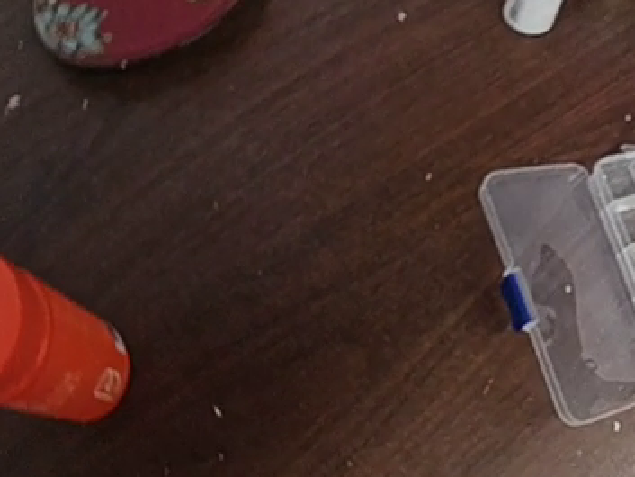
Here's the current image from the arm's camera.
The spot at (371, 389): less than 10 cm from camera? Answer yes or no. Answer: no
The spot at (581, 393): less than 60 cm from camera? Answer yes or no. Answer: yes
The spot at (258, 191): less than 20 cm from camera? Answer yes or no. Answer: no
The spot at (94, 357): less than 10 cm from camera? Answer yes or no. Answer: no
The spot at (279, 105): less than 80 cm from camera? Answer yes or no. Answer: yes
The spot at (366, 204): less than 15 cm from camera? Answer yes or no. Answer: no
